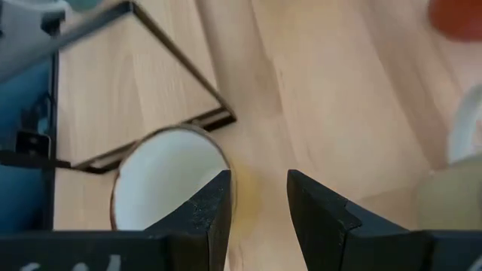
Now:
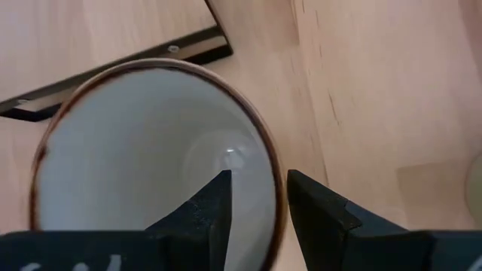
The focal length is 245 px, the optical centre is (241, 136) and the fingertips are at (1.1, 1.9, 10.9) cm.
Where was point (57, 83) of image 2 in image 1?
[120, 146]
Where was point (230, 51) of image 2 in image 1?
[234, 119]
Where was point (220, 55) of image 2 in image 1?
[226, 122]
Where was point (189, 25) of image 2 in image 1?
[205, 107]
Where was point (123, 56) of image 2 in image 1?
[163, 127]
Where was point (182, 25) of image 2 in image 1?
[200, 107]
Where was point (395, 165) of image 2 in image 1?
[360, 195]
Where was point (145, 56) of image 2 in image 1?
[174, 124]
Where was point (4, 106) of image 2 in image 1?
[86, 164]
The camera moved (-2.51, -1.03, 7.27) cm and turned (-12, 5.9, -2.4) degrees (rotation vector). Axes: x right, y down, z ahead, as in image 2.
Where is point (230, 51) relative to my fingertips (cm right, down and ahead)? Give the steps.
Same point in image 1: (234, 119)
Lens distortion: small
Corrected for the turn = (234, 119) rotated by (12, -5.9, 2.4) degrees = (210, 65)
Shift in x = 210 - 230 = -20 px
Pixels from centre = 210 - 241 = -31 px
Depth = (focal length * move right - pixels from centre * move ahead) / shift = (245 * (-2.51) - (-31) * 7.27) / (-20) = (-614.95 - (-225.37)) / (-20) = -389.58 / (-20) = 19.5 cm
Right of the camera = (x - centre x) * depth / focal length = (230 - 241) * 19.5 / 245 = -0.9 cm
Down from the camera = (y - centre y) * depth / focal length = (51 - 136) * 19.5 / 245 = -6.8 cm
From the fingertips = (right, down, depth) - fingertips = (-0.9, -6.8, 19.5) - (1.1, 1.9, 10.9) = (-2.0, -8.7, 8.6) cm
Is that point where the fingertips would close? no
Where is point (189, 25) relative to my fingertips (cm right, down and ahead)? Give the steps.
Same point in image 1: (205, 107)
Lens distortion: small
Corrected for the turn = (205, 107) rotated by (12, -5.9, 2.4) degrees = (179, 49)
Shift in y = 49 - 25 = 24 px
Pixels from centre = 49 - 136 = -87 px
Depth = (focal length * move down - pixels from centre * move ahead) / shift = (245 * (-1.03) - (-87) * 7.27) / 24 = (-252.35 - (-632.49)) / 24 = 380.14 / 24 = 15.8 cm
Right of the camera = (x - centre x) * depth / focal length = (189 - 241) * 15.8 / 245 = -3.4 cm
Down from the camera = (y - centre y) * depth / focal length = (25 - 136) * 15.8 / 245 = -7.2 cm
From the fingertips = (right, down, depth) - fingertips = (-3.4, -7.2, 15.8) - (1.1, 1.9, 10.9) = (-4.5, -9.1, 4.9) cm
Is that point where the fingertips would close? no
